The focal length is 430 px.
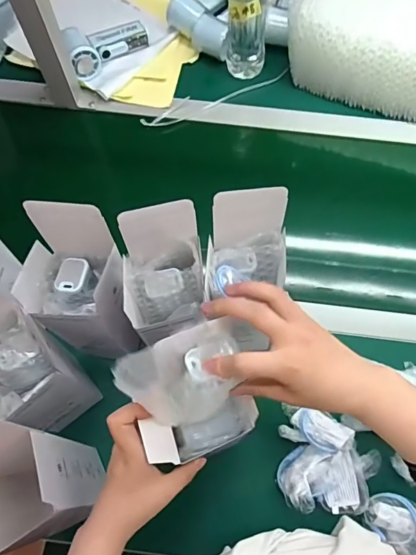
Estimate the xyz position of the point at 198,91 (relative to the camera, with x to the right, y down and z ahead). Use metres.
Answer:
(-0.013, -0.313, 0.773)

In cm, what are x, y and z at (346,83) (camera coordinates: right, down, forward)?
(22.7, -31.2, 72.3)

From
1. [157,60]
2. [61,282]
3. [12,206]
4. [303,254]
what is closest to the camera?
[61,282]

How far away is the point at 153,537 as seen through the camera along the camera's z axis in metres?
0.48

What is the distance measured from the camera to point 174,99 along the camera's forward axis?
763 millimetres

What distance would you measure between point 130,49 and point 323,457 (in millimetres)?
724

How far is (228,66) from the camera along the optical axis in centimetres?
79.9

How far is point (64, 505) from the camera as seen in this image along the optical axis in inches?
14.71

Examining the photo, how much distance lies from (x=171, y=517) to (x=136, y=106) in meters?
0.64

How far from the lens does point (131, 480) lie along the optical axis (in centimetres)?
34.9

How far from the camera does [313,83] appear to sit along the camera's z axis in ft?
2.47

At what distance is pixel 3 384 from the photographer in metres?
0.42

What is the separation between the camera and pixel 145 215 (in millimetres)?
395

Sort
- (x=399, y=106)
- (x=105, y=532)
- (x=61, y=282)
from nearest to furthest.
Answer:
(x=105, y=532), (x=61, y=282), (x=399, y=106)

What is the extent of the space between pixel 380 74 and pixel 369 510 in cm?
63.2

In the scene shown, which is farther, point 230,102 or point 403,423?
point 230,102

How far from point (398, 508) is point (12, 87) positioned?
2.869 feet

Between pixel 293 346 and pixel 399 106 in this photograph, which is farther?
pixel 399 106

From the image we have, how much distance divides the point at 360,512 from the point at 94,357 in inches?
15.14

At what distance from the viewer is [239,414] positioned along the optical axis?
38.5 centimetres

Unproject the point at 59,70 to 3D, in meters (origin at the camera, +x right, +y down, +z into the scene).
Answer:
(-0.224, -0.310, 0.702)

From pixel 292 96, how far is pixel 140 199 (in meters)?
0.40

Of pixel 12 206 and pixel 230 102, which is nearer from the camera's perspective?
pixel 230 102
